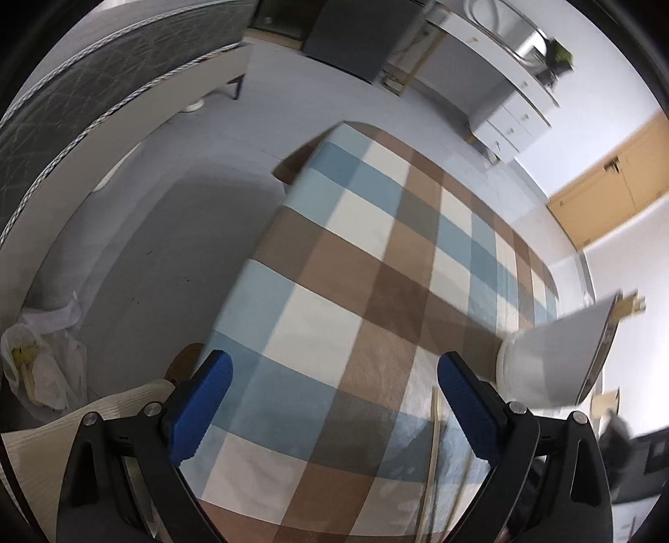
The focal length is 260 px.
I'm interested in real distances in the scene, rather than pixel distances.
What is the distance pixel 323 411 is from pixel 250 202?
58.3cm

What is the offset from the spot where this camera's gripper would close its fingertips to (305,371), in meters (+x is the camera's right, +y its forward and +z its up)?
(-0.021, 0.058, -0.031)

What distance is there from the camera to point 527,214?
56.05 inches

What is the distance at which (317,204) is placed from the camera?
248 mm

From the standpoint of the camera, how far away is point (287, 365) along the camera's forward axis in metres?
0.185

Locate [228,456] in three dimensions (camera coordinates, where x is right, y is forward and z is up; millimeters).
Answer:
(-75, 143, -122)

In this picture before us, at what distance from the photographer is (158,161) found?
557 millimetres

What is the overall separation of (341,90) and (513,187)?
140.9cm

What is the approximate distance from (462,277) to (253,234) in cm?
48.4

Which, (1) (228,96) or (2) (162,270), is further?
(1) (228,96)

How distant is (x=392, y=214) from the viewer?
0.284 m

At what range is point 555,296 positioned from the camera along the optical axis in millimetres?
424

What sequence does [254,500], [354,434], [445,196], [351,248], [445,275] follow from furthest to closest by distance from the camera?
[445,196] > [445,275] > [351,248] > [354,434] > [254,500]

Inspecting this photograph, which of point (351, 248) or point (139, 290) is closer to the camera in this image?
point (351, 248)

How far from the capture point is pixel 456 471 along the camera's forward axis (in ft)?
0.653

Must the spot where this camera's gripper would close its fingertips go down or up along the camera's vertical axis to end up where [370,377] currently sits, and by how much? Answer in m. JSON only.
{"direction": "down", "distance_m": 0.043}

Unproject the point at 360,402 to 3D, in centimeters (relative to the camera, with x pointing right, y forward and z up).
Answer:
(2.2, 19.5, -9.6)

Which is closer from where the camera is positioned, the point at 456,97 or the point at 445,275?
the point at 445,275

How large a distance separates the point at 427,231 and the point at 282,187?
19.97 inches

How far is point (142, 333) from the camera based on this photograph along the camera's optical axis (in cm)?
42.6

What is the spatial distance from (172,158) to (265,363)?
0.720m

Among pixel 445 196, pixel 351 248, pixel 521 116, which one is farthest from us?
pixel 521 116

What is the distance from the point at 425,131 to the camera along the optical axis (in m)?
1.184

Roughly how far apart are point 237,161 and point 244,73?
0.396 m

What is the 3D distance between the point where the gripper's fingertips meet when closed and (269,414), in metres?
0.084

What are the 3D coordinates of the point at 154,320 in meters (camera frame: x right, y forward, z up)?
(-0.378, 0.446, -0.075)

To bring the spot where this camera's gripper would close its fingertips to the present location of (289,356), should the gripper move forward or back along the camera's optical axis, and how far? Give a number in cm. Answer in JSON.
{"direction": "forward", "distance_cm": 5.7}
